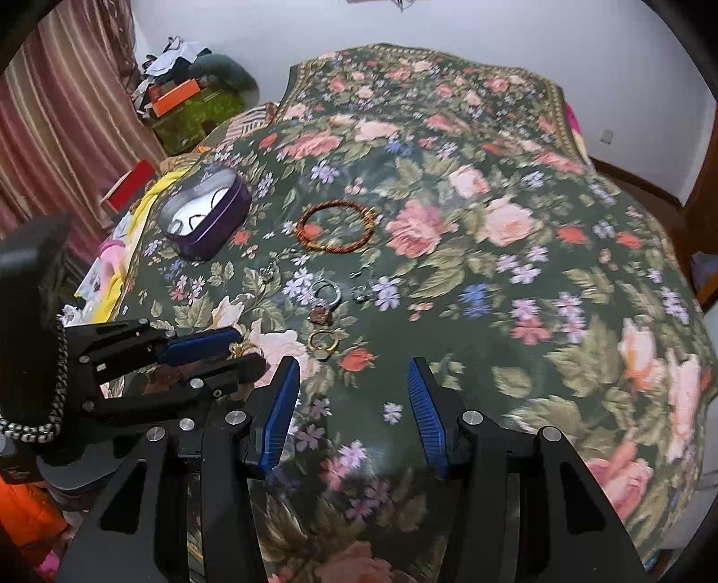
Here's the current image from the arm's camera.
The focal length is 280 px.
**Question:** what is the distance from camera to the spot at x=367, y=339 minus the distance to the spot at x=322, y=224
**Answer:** -6.9 centimetres

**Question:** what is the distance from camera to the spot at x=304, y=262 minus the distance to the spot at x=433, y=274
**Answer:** 3.5 centimetres

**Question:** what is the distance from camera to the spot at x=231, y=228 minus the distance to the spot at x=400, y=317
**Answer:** 7.8 centimetres

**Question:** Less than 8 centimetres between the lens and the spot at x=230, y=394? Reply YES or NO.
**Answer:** NO

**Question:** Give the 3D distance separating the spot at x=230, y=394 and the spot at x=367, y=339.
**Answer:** 9.1 centimetres

